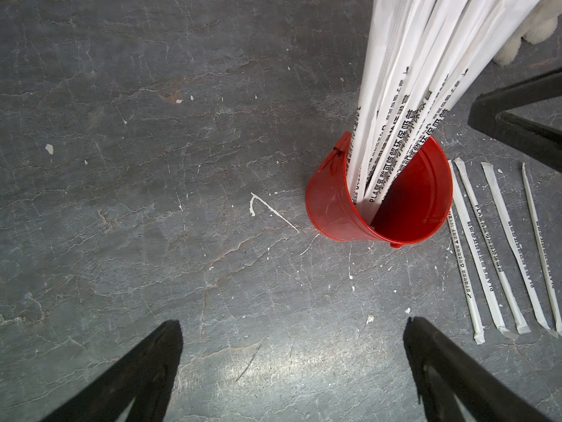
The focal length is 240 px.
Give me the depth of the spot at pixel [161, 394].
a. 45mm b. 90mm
b.
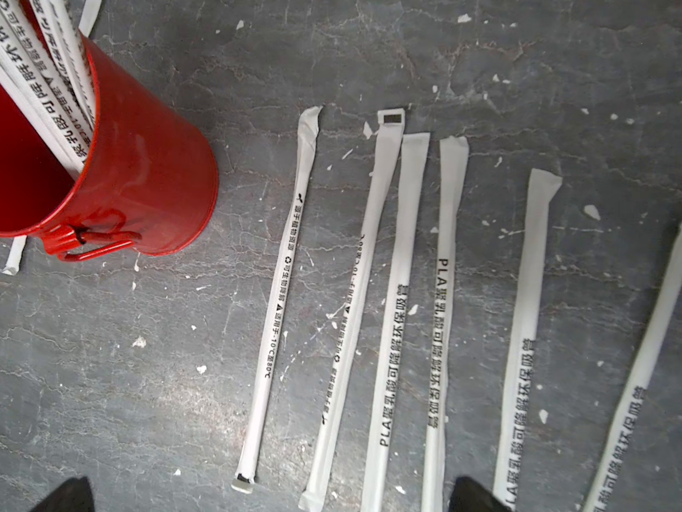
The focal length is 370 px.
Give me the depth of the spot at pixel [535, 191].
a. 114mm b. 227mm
b.
